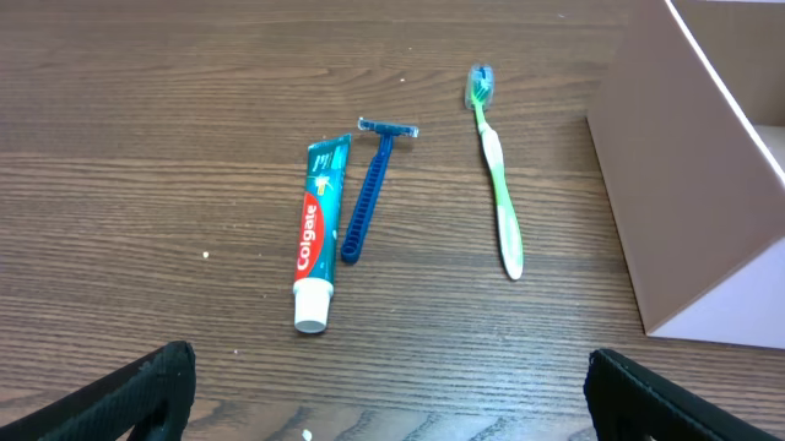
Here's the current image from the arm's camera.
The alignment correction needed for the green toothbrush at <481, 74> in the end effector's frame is 6.8 cm to the right and 3.9 cm up.
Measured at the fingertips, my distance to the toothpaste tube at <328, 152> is 19.6 cm.
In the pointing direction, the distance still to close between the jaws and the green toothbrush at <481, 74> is 26.1 cm.
